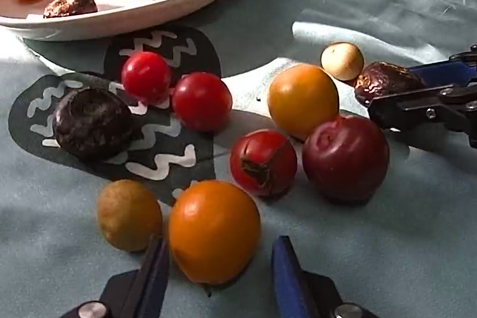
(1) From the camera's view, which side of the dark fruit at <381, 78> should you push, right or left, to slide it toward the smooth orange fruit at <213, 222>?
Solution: right
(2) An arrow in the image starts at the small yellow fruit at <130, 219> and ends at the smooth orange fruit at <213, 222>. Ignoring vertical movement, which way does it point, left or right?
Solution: right
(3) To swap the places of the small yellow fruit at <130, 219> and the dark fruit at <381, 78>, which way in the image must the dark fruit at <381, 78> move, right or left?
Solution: left
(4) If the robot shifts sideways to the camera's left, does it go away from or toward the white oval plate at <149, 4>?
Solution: toward
